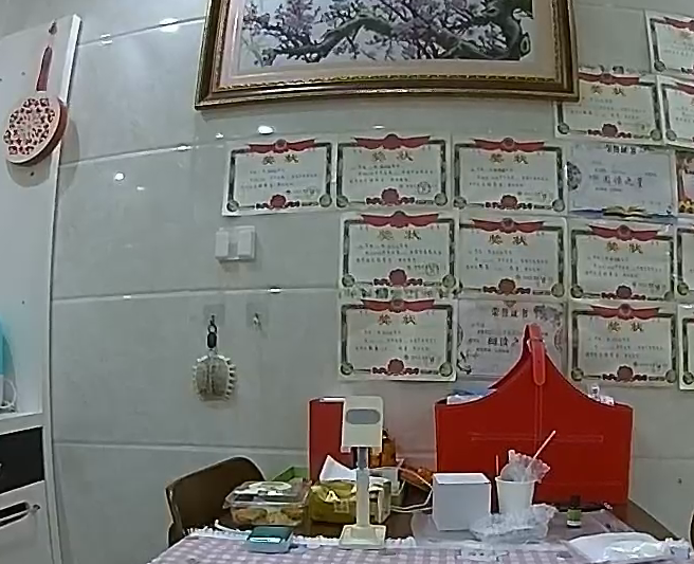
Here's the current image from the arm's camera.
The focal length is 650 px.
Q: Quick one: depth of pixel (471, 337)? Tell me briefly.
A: The scene depth at pixel (471, 337) is 149 centimetres.
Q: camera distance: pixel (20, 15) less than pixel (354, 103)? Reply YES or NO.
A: NO.
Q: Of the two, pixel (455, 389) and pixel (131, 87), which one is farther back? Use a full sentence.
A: Between pixel (455, 389) and pixel (131, 87), the object deeper in the scene is pixel (131, 87).
